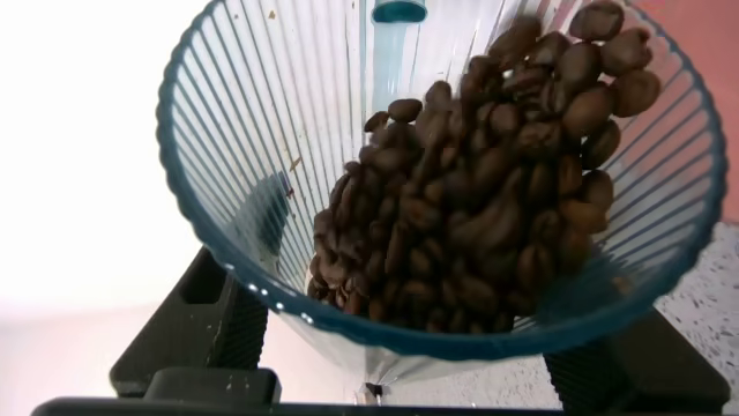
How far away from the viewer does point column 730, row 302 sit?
~16.3 cm

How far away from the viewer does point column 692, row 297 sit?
~17.8 cm

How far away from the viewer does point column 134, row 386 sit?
~6.4 cm

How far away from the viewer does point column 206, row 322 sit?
~7.4 cm

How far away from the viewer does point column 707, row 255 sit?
~17.0 cm

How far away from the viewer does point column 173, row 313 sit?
~7.5 cm

